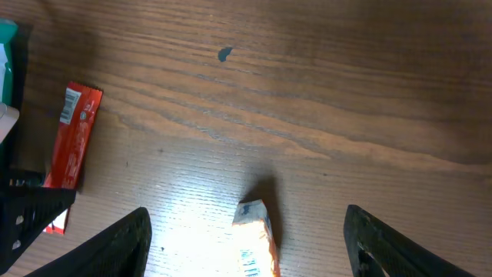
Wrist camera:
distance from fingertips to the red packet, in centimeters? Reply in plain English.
From the end effector fingertips to the red packet it is 23.4 cm.
